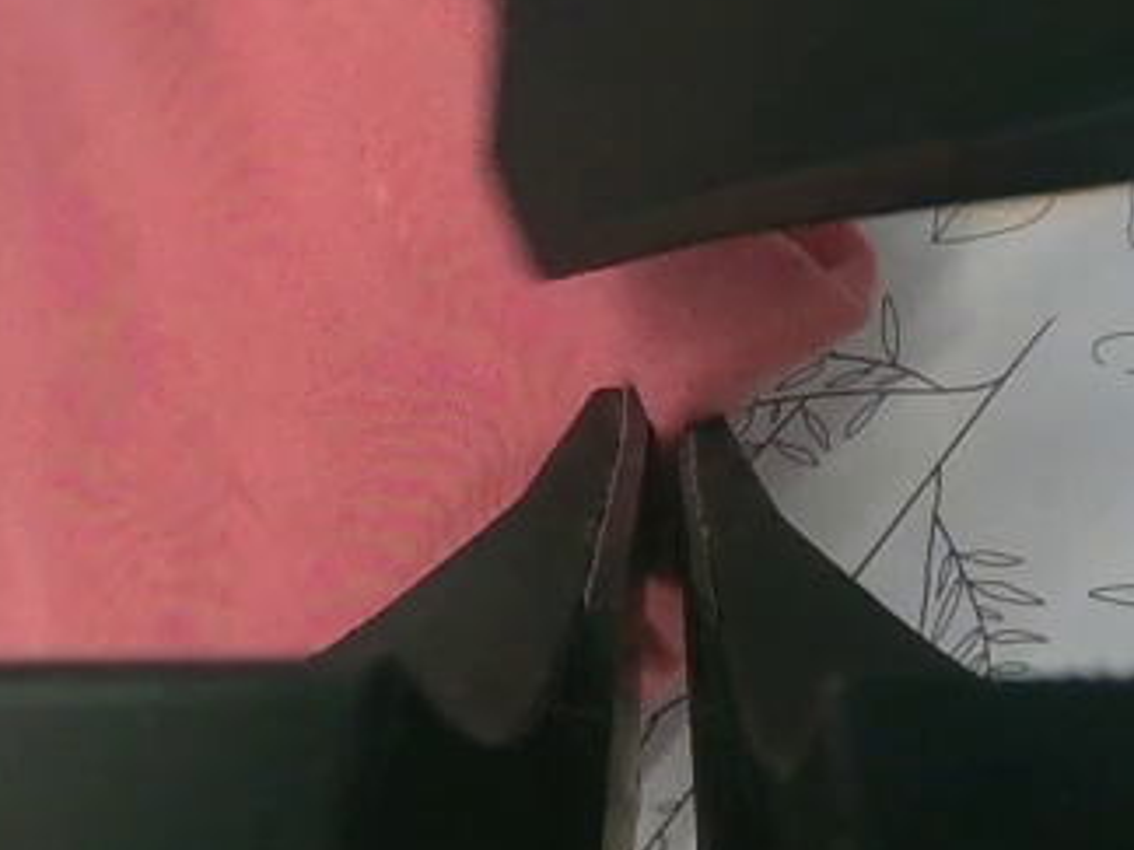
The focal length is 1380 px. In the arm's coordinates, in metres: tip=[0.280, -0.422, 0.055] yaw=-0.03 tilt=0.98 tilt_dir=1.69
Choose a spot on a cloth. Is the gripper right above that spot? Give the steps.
Cloth: pixel (54, 288)
Going straight down, the gripper lands at: (674, 428)
Offset right in the picture ≈ -0.088 m
Offset up in the picture ≈ 0.017 m
Picture right, in the arm's axes = (cos(yaw), sin(yaw)) = (cos(-0.03), sin(-0.03)) = (1.000, -0.030)
Picture up, in the arm's axes = (-sin(yaw), cos(yaw)) = (0.030, 1.000)
Move = offset right × picture right + offset up × picture up = -0.088 × (1.000, -0.030) + 0.017 × (0.030, 1.000) = (-0.087, 0.020) m
Target = tip + move = (0.280, -0.422) + (-0.087, 0.020) = (0.193, -0.402) m
Distance to move = √((-0.087)² + 0.020²) = 0.089 m
Lined up (within 0.02 m)? 0.089 ≥ 0.02, so no
